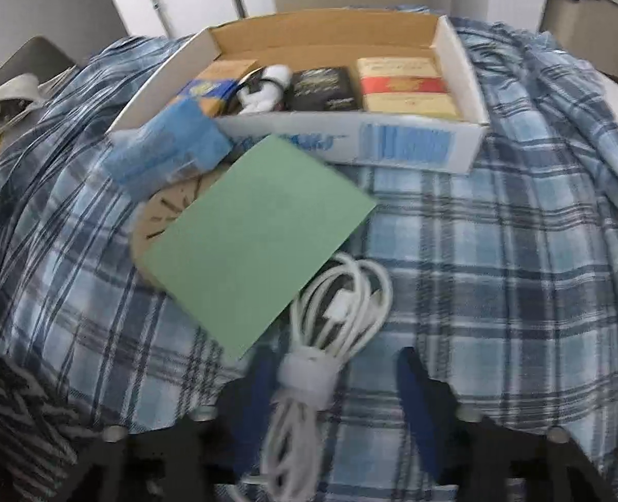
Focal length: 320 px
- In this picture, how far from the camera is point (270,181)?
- 0.146 m.
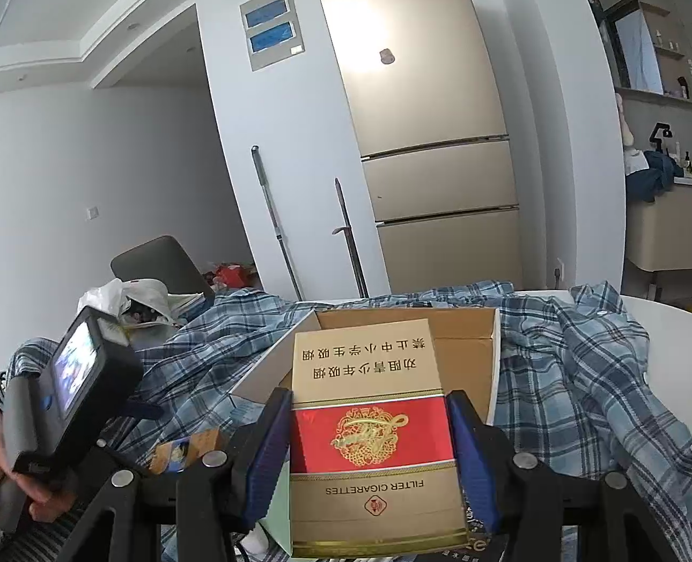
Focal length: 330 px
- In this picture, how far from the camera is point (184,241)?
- 2.954 m.
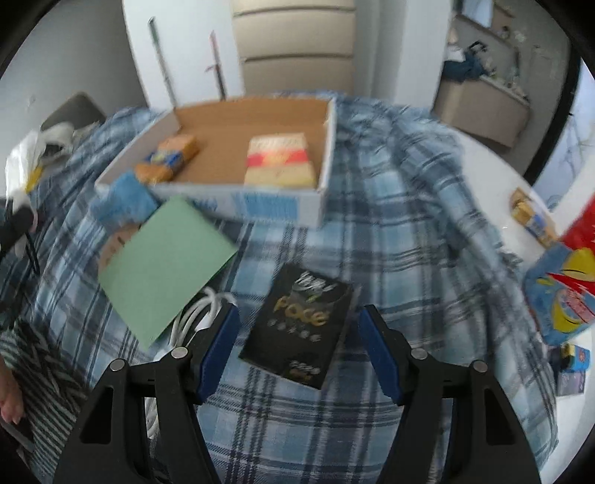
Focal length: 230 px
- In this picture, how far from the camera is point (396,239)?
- 0.167 m.
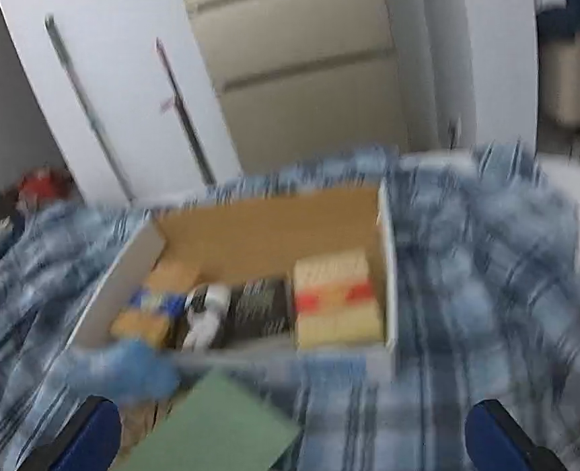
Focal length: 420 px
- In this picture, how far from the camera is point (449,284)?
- 0.295 m.
